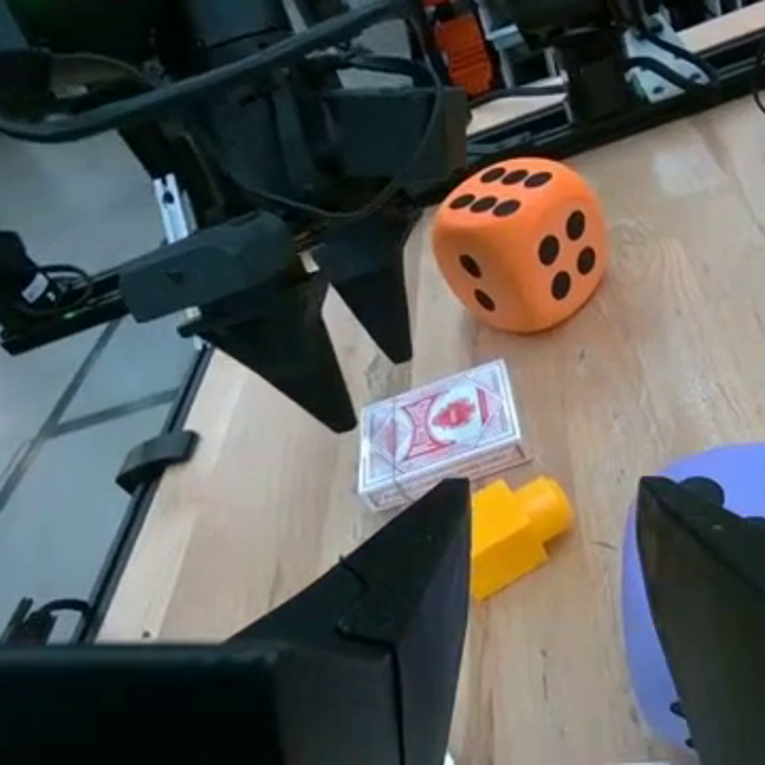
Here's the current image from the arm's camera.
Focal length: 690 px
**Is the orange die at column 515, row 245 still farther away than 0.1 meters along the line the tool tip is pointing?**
Yes

